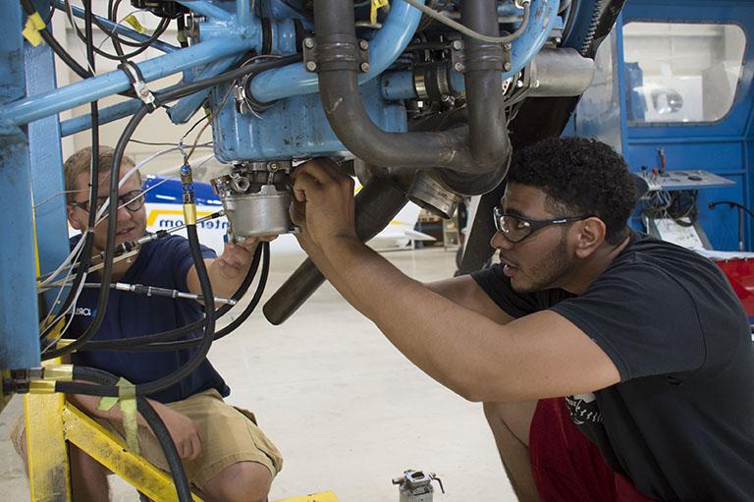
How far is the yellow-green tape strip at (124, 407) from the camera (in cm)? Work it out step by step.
Opposite edges: (126, 379), (129, 449)
Actual span ~ 10.1 cm
Apparent span = sqrt((129 - 126)**2 + (449 - 379)**2) = 70 px
Focal length ~ 700 px
Distance from the camera = focal length * actual span / apparent span = 700 * 10.1 / 70 = 101.0 cm
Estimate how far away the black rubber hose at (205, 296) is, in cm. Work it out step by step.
Opposite edges: (82, 348), (269, 244)
Actual span ~ 36.1 cm
Apparent span = sqrt((269 - 82)**2 + (348 - 244)**2) = 214 px
Distance from the camera = focal length * actual span / apparent span = 700 * 36.1 / 214 = 118.1 cm
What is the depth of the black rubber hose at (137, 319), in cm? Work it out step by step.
Opposite edges: (141, 245), (184, 399)
Actual span ~ 23.4 cm
Apparent span = sqrt((184 - 141)**2 + (399 - 245)**2) = 160 px
Distance from the camera = focal length * actual span / apparent span = 700 * 23.4 / 160 = 102.4 cm
